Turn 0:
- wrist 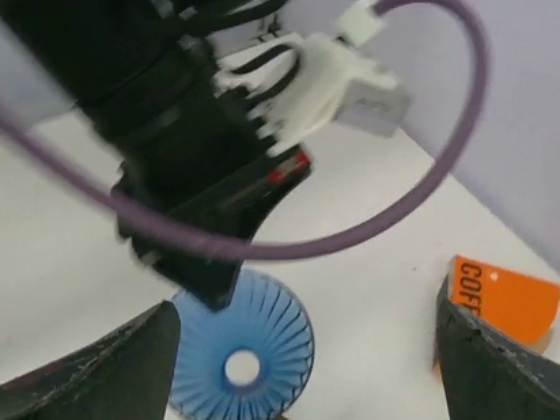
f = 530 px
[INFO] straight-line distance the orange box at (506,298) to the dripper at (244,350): 35 cm
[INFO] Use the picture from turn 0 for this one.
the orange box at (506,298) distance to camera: 57 cm
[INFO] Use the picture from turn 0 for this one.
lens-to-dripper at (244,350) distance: 35 cm
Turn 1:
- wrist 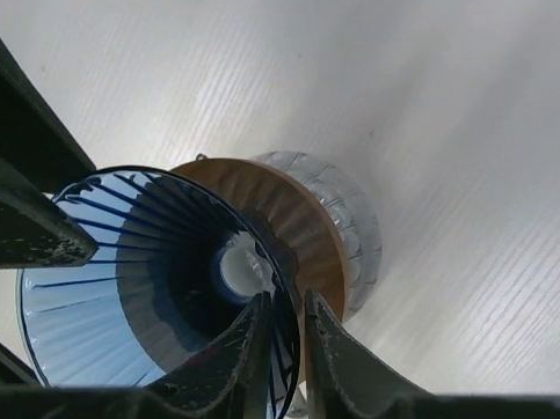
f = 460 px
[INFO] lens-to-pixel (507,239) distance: 24 cm
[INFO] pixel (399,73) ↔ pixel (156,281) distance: 17 cm
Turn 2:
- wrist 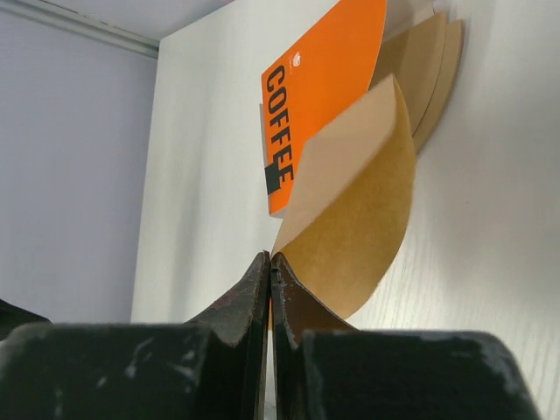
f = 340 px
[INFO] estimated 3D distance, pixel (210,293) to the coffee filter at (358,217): 35 cm
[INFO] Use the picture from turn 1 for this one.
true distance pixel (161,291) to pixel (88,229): 4 cm
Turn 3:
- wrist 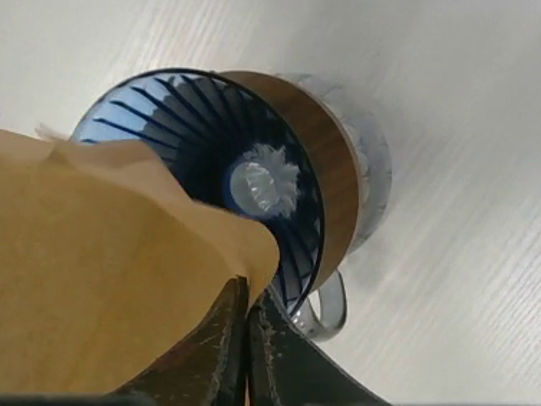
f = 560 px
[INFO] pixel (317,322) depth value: 34 cm
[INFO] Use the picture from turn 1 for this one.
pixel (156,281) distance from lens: 18 cm
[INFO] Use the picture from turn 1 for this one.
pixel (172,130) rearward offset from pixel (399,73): 5 cm
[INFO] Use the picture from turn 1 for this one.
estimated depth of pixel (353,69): 26 cm
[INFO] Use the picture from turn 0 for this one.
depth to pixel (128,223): 26 cm
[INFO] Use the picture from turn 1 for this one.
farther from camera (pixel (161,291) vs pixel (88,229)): pixel (161,291)
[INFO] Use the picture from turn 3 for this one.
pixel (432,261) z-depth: 32 cm
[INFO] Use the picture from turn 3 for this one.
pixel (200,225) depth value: 15 cm
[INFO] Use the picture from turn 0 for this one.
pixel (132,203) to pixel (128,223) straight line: 1 cm
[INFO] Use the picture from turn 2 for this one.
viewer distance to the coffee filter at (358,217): 15 cm
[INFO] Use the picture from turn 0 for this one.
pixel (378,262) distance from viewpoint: 64 cm
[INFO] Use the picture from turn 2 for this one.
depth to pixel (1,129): 61 cm
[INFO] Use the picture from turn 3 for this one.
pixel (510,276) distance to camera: 30 cm
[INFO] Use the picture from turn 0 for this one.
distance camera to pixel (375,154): 75 cm
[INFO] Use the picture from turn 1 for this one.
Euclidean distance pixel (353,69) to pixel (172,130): 12 cm
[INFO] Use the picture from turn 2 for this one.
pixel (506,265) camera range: 19 cm
